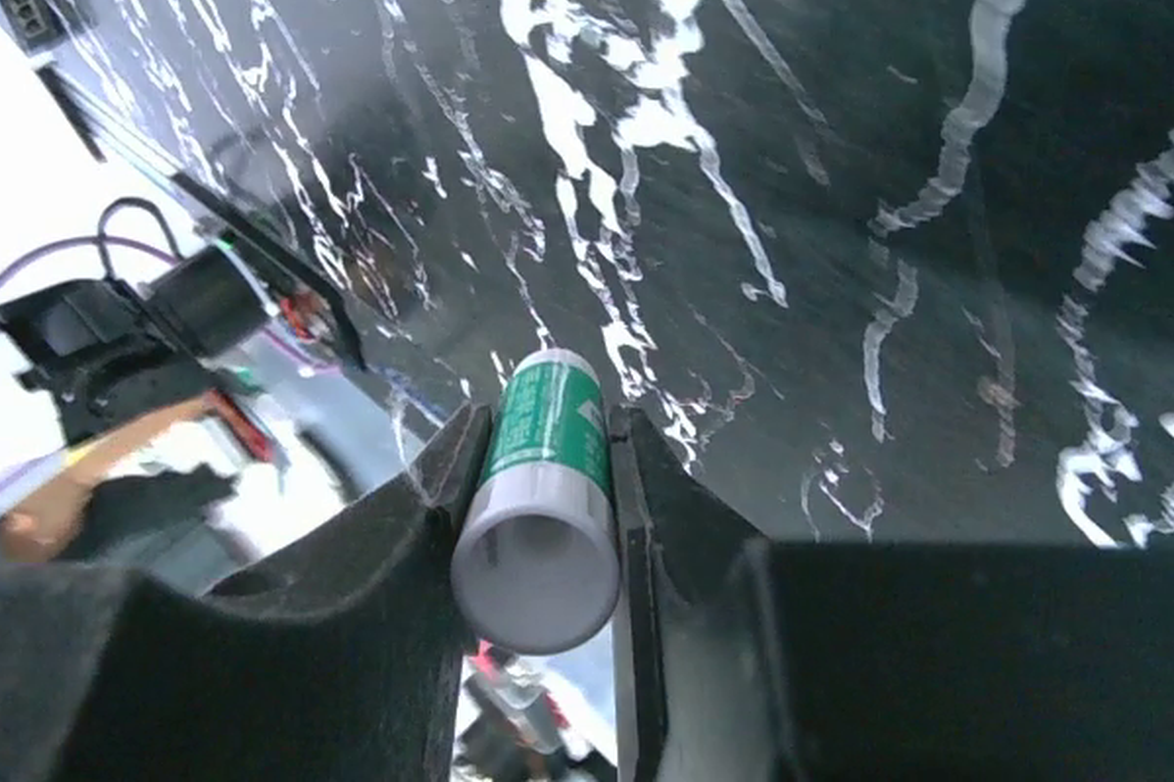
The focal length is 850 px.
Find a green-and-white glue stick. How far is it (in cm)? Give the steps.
Position in the image: (543, 508)
Opposite edges: (468, 509), (611, 496)
Apparent size = √((611 - 468)² + (509 - 496)²) = 144 px
Physical size ≈ 1.8 cm
Depth = focal length × physical size / apparent size = 850 × 1.8 / 144 = 10.6 cm
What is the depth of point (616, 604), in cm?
10.2
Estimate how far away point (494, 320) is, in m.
0.32
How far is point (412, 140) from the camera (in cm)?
27.0
